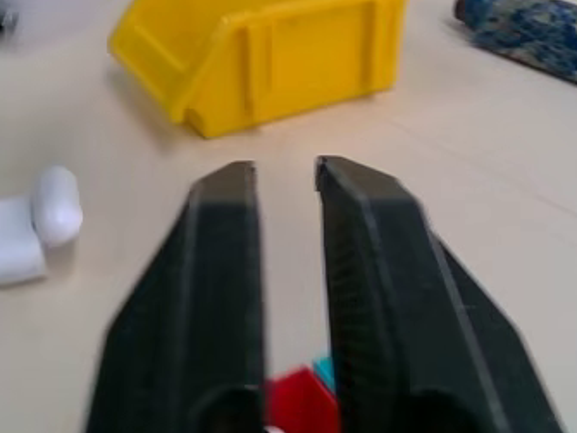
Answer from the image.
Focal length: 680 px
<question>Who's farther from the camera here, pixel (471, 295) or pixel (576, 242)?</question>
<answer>pixel (576, 242)</answer>
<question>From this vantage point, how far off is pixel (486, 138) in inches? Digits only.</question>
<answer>16.7</answer>
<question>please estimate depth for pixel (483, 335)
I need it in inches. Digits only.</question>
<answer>2.6</answer>
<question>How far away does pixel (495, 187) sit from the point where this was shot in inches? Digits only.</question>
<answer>15.0</answer>
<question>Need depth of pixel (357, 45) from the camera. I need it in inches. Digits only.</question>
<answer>17.1</answer>
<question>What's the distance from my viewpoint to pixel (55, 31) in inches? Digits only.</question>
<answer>10.4</answer>
